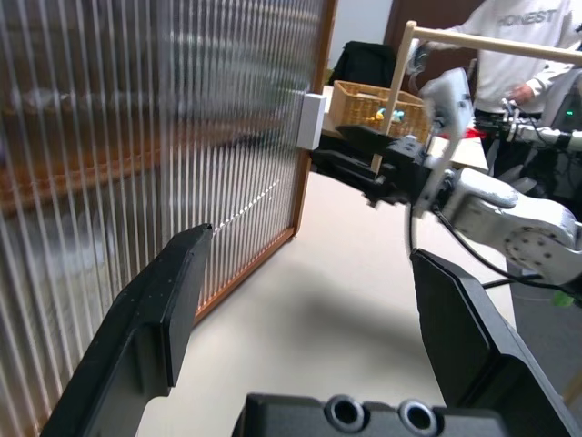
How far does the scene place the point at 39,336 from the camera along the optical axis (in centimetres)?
16.6

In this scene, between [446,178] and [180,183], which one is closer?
[180,183]

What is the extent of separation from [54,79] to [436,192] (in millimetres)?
287

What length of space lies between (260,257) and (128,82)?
25.1 centimetres

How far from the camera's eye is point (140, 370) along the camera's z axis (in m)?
0.070

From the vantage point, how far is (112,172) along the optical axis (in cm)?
17.6

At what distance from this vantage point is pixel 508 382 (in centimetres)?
7.0

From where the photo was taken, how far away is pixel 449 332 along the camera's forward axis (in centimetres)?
8.6

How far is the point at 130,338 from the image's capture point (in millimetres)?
64

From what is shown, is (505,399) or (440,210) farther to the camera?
(440,210)

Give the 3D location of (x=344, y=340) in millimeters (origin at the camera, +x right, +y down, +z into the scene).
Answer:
(48, 109, 323)

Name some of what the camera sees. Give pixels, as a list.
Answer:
- person (519, 37)

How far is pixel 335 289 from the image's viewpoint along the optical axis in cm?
38.2

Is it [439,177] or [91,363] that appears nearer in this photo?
[91,363]

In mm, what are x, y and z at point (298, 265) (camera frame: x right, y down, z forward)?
(9, 53, 416)

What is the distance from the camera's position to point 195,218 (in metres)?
0.253

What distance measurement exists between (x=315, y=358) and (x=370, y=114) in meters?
0.833

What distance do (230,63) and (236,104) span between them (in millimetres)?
30
